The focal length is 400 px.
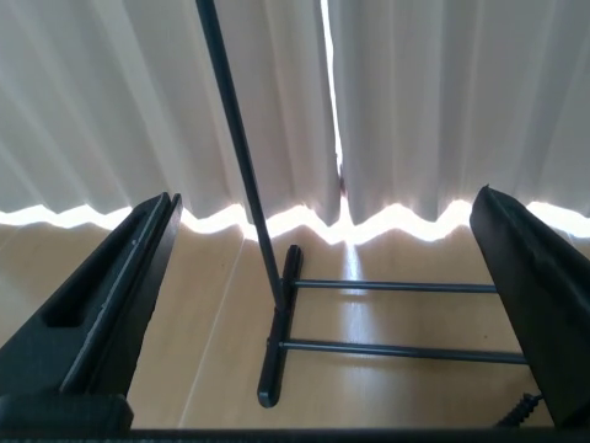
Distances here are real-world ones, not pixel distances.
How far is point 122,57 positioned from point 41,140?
41.4cm

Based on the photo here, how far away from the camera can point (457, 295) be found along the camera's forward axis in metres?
0.889

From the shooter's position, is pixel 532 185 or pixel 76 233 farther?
pixel 76 233

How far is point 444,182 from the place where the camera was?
94.1 cm

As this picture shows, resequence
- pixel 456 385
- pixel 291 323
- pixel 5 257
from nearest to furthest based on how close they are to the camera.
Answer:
pixel 456 385 < pixel 291 323 < pixel 5 257

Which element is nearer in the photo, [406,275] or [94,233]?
[406,275]

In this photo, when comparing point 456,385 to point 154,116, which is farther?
point 154,116

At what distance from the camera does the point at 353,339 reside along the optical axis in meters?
0.876

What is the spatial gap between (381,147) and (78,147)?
31.76 inches

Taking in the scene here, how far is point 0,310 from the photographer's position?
3.494 feet

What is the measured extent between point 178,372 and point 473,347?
2.056 feet

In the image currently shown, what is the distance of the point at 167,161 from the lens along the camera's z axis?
1.061 m

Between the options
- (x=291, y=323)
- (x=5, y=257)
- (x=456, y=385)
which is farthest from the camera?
(x=5, y=257)

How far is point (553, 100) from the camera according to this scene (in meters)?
0.775

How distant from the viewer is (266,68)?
81.8cm

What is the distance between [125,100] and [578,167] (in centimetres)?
103.3

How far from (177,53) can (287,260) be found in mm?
541

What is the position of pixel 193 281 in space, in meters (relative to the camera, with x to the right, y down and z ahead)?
(-0.264, 0.153, 1.024)

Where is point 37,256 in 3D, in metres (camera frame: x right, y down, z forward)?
(-0.765, 0.104, 1.169)

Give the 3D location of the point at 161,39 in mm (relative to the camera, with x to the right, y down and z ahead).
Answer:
(-279, -376, 823)

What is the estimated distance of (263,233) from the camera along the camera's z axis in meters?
0.769

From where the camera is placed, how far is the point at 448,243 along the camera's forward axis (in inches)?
38.52

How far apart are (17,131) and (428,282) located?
1141 millimetres
